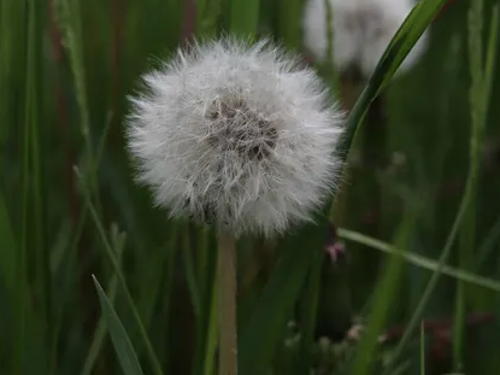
the white dandelion puff at (236, 138) range from camera (inches): 11
the point at (427, 9) camera distance (inches): 11
the curved grass blade at (430, 264) distance from viewpoint (inches): 13
the point at (175, 124) / the curved grass blade at (430, 264) distance (inches): 3
real distance the white dandelion puff at (236, 138) to the point at (427, 9) (inches): 2
the thin grass stalk at (469, 183) distance to camera (inches): 13
camera-to-point at (175, 124) distance (inches): 12
